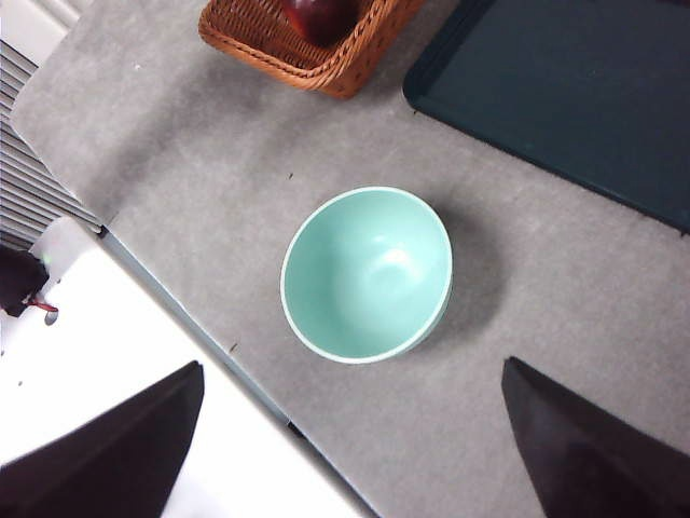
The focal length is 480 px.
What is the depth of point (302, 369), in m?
0.368
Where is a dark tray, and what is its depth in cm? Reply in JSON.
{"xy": [574, 85], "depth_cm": 35.8}
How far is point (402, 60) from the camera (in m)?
0.433
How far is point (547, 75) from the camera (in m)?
0.370
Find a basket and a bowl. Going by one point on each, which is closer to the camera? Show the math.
Basket: at (252, 31), depth ≈ 49.4 cm
Bowl: at (368, 272), depth ≈ 37.2 cm
Depths: 37.2 < 49.4
Closer: bowl
